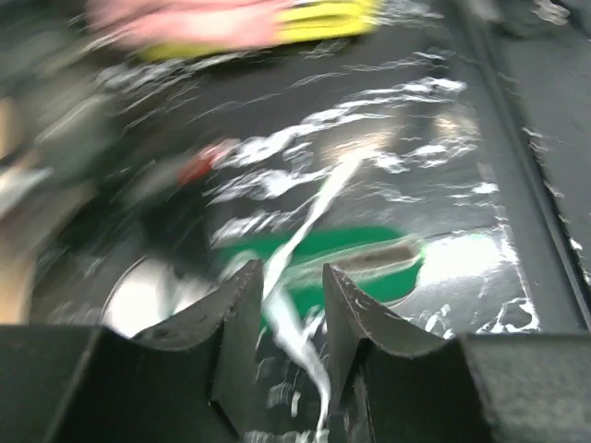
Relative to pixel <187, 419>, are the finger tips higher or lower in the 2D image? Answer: higher
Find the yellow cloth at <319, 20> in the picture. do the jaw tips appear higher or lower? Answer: lower
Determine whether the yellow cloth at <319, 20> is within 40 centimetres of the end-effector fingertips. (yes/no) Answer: yes
